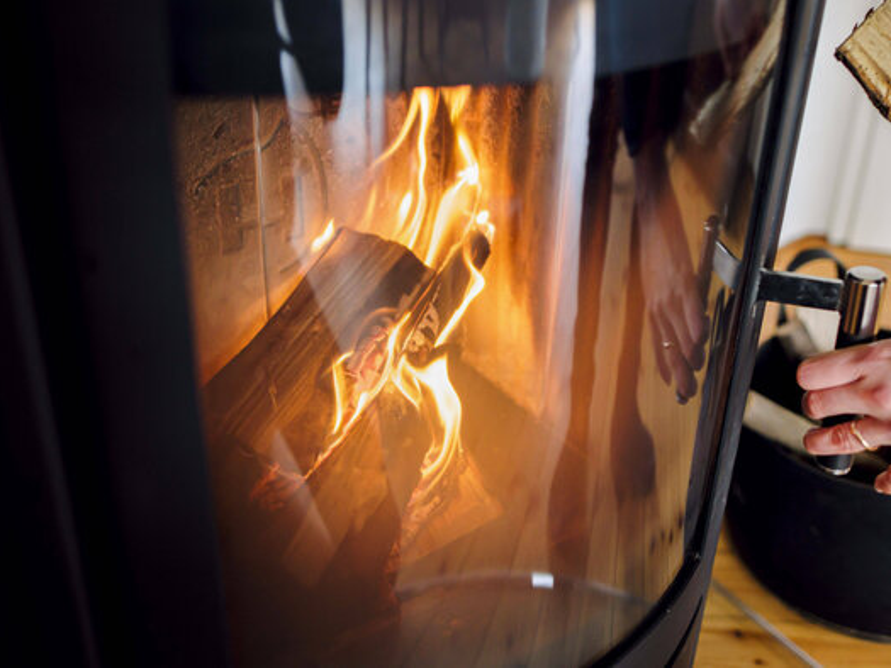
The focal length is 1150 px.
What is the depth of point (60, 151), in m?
0.499
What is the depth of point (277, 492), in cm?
72.0
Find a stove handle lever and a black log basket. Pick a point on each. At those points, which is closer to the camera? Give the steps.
Stove handle lever: pixel (849, 324), depth ≈ 82.5 cm
Black log basket: pixel (869, 528), depth ≈ 110.9 cm
Comparison: 82.5 < 110.9
Closer to the camera: stove handle lever
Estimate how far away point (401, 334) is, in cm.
73.4
